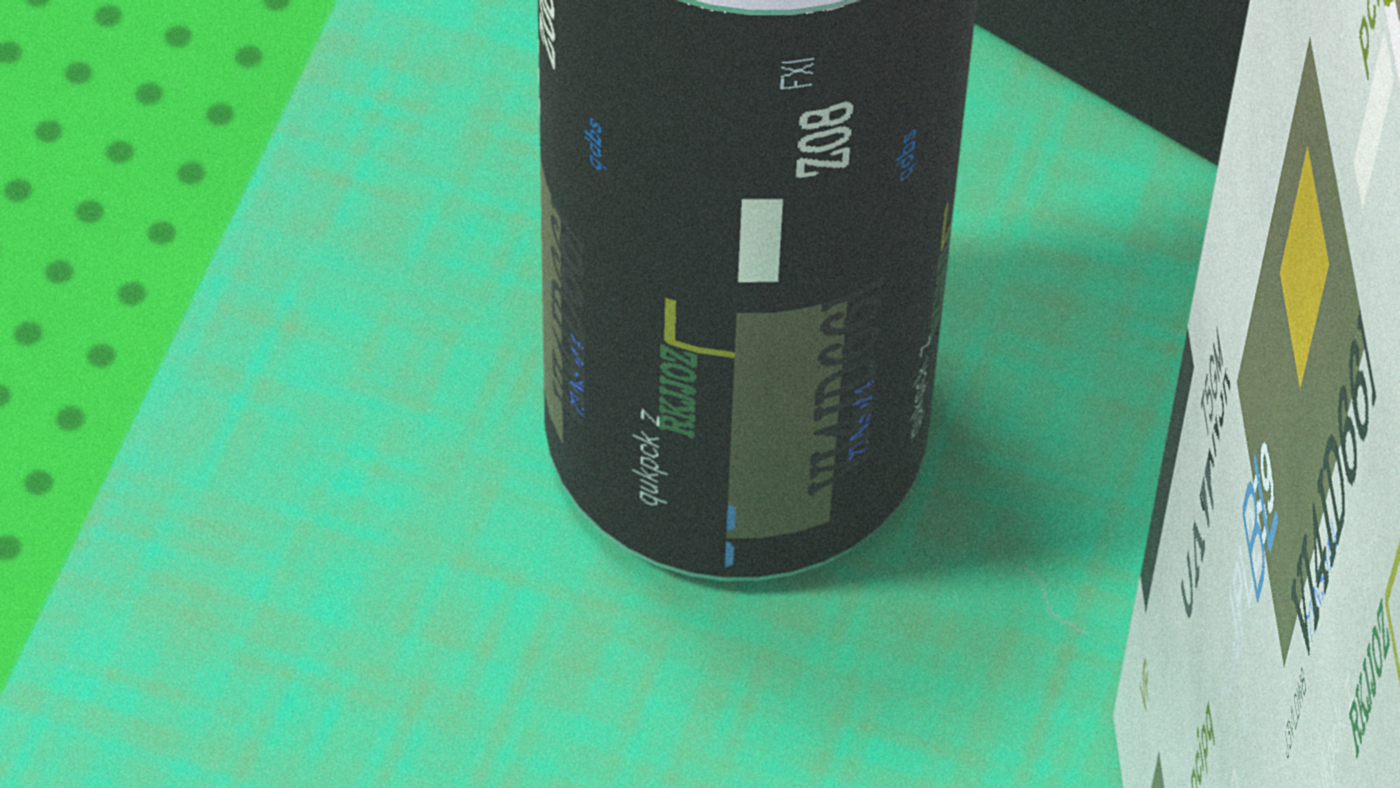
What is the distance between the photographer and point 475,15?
2.264ft

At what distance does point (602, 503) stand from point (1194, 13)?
10.9cm

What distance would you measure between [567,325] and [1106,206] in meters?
0.10

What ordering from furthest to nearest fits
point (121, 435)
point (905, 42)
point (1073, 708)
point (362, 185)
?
point (121, 435)
point (362, 185)
point (1073, 708)
point (905, 42)

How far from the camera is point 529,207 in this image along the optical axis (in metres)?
0.67

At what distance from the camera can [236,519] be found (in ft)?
2.11

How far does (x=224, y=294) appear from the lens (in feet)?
2.17

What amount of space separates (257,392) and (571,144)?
0.328 ft

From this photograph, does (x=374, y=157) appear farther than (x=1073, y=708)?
Yes

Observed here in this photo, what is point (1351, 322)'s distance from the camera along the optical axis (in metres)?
0.45

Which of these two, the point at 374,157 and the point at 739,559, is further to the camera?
the point at 374,157

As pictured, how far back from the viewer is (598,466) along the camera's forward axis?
62.4 cm

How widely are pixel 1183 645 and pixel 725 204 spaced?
0.08m

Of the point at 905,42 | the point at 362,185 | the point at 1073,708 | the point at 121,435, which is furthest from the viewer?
the point at 121,435

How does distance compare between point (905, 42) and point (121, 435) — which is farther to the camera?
point (121, 435)

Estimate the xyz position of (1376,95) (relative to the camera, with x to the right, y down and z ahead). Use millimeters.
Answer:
(63, -28, 434)

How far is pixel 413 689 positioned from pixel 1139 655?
0.10 m

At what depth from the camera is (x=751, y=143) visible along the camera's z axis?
549 mm

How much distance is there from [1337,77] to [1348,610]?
53 millimetres

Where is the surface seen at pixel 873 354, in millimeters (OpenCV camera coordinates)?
(22, -5, 597)

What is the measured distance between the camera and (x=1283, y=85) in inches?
18.91

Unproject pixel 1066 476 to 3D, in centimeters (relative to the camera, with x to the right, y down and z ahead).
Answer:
(5.1, 1.1, 64.9)

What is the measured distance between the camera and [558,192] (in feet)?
1.91
